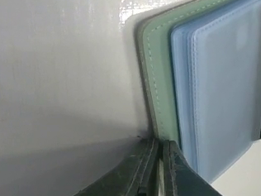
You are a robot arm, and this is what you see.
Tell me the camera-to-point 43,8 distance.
Around 101 mm.
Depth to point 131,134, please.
Around 142 mm.
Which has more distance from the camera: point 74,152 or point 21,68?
Point 74,152.
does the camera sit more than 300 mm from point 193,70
Nope.
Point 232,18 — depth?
Around 131 mm.
